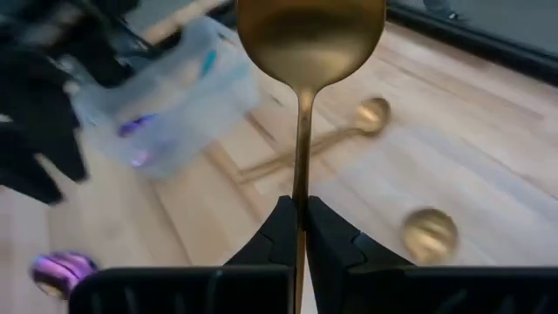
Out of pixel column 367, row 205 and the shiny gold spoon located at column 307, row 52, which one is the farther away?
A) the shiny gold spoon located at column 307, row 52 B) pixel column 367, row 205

B

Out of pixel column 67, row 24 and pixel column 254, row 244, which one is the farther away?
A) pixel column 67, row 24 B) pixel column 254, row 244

A

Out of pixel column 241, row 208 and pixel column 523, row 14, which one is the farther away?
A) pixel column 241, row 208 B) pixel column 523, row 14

B

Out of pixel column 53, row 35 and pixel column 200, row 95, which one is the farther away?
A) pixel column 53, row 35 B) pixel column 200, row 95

B

